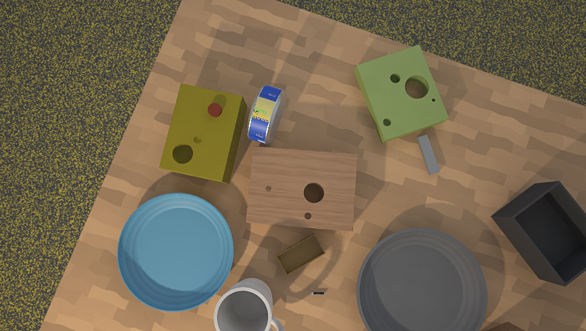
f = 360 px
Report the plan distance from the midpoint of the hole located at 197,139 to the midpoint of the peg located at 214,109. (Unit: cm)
5.0 cm
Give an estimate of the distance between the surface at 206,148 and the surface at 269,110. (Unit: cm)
10.7 cm
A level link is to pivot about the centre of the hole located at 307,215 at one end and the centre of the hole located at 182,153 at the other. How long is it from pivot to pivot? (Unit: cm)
20.2 cm
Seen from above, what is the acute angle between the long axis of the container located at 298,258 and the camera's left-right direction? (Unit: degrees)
30°
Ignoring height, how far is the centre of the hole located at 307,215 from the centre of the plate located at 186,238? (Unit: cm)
20.4 cm
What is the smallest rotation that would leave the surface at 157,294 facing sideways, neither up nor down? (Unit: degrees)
60°
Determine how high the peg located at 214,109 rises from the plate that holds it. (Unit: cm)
0.7 cm
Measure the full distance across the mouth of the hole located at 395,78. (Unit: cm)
1.6 cm
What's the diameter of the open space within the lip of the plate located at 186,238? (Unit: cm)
17.1 cm
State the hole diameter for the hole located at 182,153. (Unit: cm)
3.0 cm
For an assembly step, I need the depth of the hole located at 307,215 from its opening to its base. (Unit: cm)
0.6 cm
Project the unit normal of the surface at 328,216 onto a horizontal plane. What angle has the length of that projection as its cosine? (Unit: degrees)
90°
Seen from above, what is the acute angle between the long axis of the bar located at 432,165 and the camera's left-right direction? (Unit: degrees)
73°
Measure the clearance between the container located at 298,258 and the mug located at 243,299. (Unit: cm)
3.2 cm
